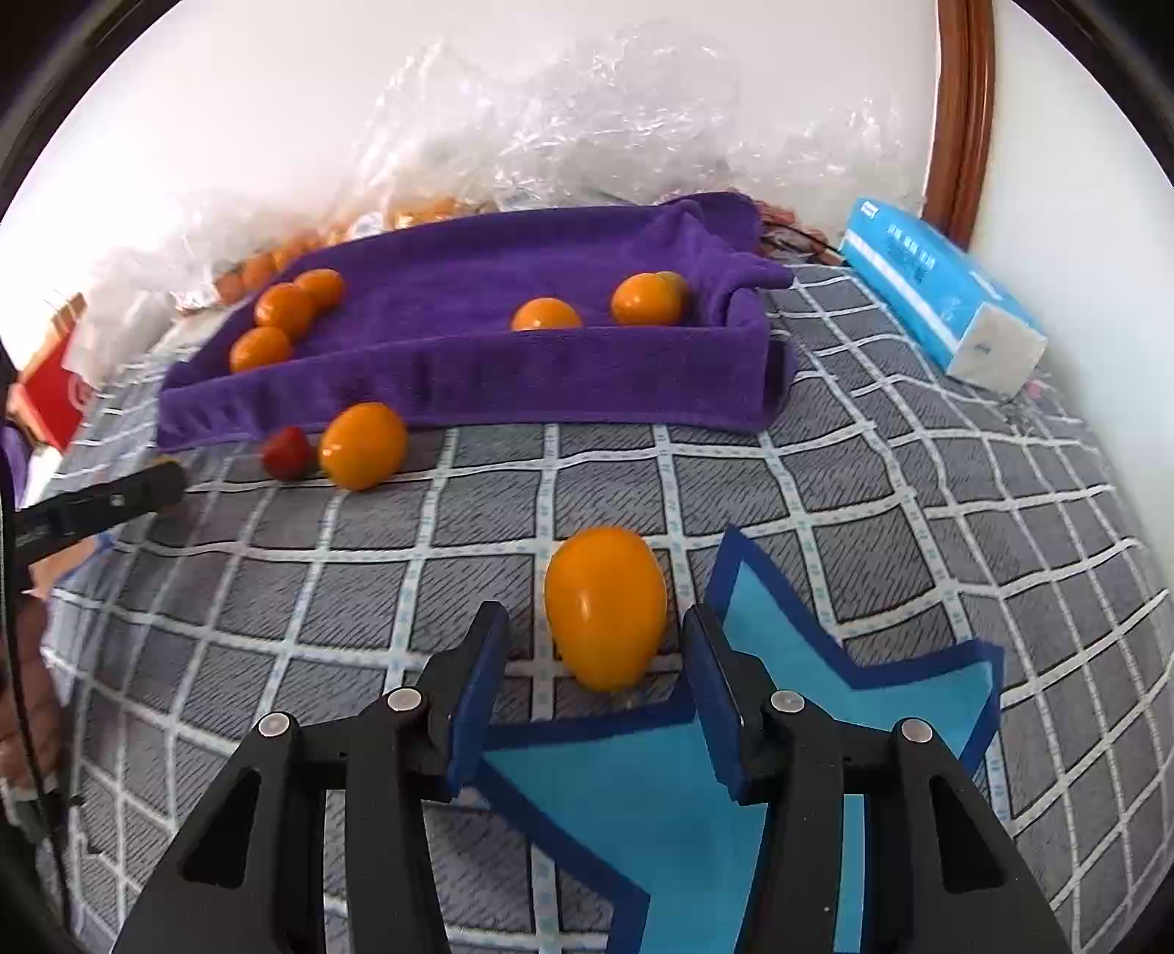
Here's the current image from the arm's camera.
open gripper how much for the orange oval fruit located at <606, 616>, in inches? 1.2 in
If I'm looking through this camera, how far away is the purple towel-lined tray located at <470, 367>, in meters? 0.164 m
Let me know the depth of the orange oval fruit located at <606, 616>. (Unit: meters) 0.100 m
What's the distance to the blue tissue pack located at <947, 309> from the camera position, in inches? 7.1 in
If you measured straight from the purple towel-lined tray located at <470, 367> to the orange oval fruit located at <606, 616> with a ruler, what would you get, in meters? 0.112 m
